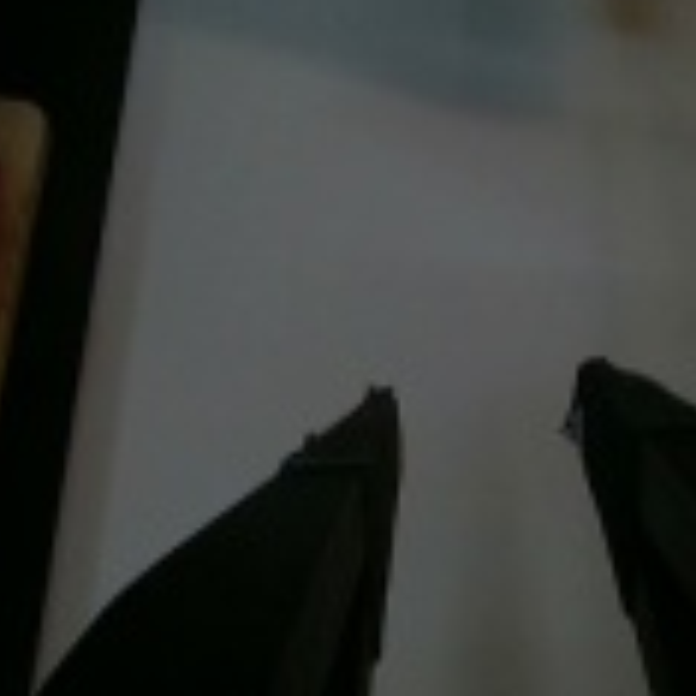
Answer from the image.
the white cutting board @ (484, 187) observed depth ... 10 inches
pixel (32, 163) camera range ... 10 inches
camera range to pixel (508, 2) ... 11 inches
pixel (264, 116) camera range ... 11 inches
